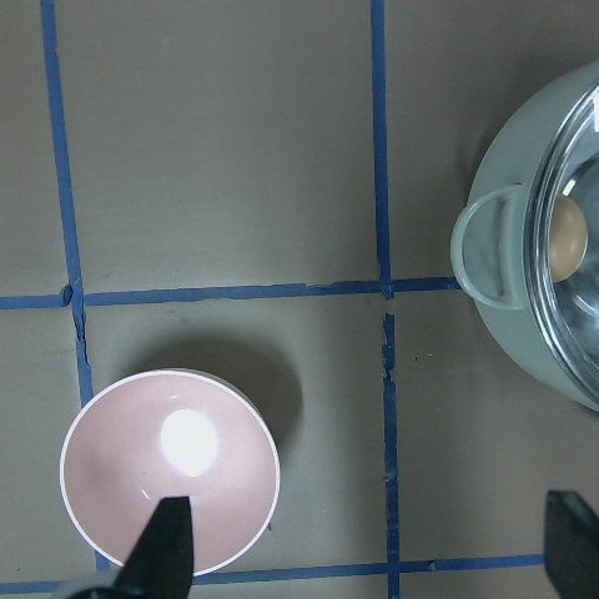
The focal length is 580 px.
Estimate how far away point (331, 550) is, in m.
0.48
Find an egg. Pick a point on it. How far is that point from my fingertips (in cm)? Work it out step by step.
Where the fingertips would meet: at (364, 509), depth ≈ 16.0 cm
Egg: at (569, 225), depth ≈ 37.7 cm
Forward = object depth - fingertip depth = 37.7 - 16.0 = 21.7 cm
Right of the fingertips ≈ 15.1 cm
Down from the fingertips ≈ -10.7 cm
Straight-line distance = sqrt(forward^2 + right^2 + down^2) = sqrt(21.7^2 + 15.1^2 + (-10.7)^2) = 28.5 cm
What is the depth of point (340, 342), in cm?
45.9
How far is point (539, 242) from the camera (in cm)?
32.3
